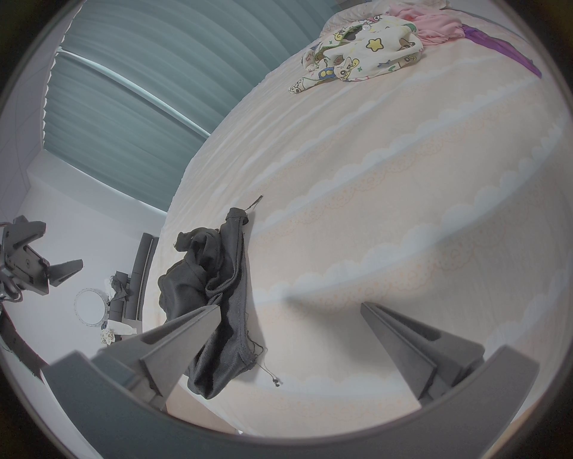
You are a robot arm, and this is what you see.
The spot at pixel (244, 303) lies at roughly 14.4 centimetres from the camera.
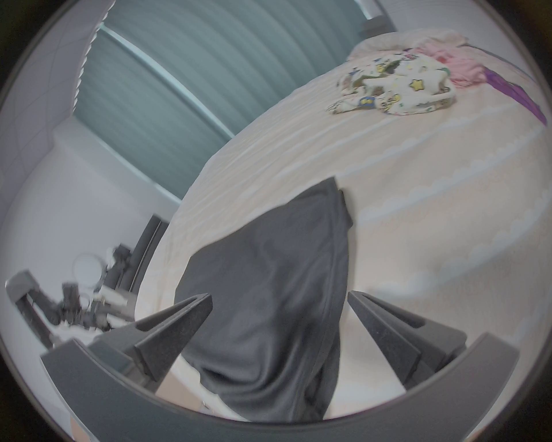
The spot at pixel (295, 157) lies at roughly 28.8 centimetres from the camera.
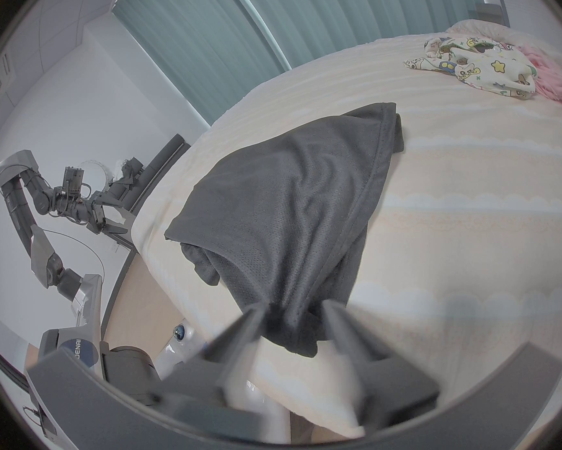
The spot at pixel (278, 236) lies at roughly 14.9 centimetres from the camera.
